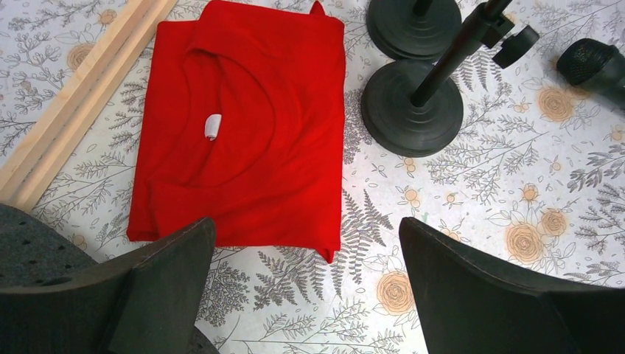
Between the red shirt @ (242, 125) and the stand bases @ (411, 110), the distance is 17.2 centimetres.
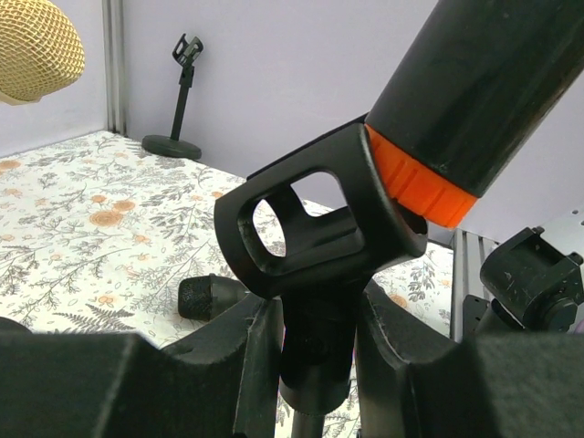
Between the clip @ (302, 233) and point (462, 75), the distance is 5.3 centimetres.
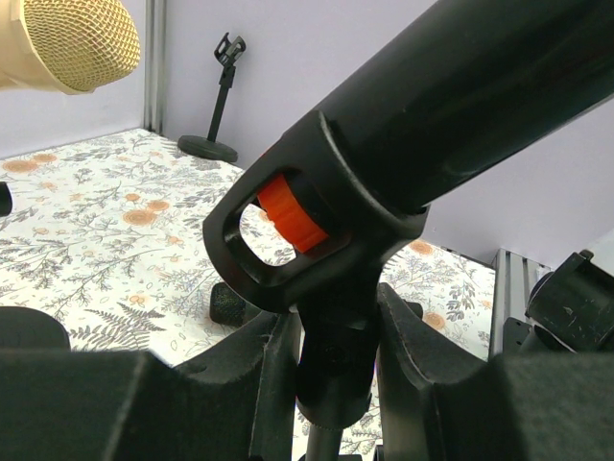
Between the cream-beige microphone @ (43, 43) and the empty stand @ (214, 106), the distance is 65.8 centimetres.
